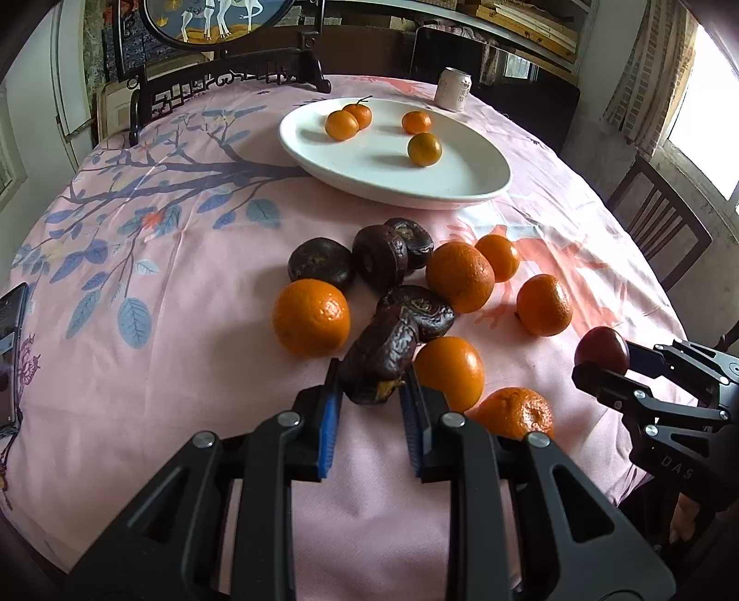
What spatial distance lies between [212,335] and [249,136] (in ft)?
0.885

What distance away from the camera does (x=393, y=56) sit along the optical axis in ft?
2.910

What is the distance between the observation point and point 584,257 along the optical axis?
0.238 m

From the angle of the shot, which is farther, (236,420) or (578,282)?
(578,282)

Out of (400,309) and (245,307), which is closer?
(400,309)

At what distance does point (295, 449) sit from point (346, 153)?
0.282 m

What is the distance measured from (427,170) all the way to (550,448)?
0.280 metres

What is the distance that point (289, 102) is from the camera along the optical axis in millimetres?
376

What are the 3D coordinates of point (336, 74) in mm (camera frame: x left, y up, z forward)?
(137, 916, 923)

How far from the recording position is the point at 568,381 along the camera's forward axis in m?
0.158

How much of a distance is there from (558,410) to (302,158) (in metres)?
0.262

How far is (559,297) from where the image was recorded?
0.156 meters

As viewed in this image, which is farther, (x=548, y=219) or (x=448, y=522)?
(x=548, y=219)

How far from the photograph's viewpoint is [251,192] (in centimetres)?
22.5

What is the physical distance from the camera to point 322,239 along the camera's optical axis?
0.175 m

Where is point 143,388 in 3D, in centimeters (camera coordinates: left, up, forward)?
(12.9, -5.4, 11.7)

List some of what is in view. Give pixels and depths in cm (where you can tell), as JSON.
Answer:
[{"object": "phone", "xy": [12, 361]}, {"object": "white oval plate", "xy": [462, 185], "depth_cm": 26.9}, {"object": "wrinkled dark passion fruit", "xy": [381, 363], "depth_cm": 9.7}]

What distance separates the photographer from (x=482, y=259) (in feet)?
0.531
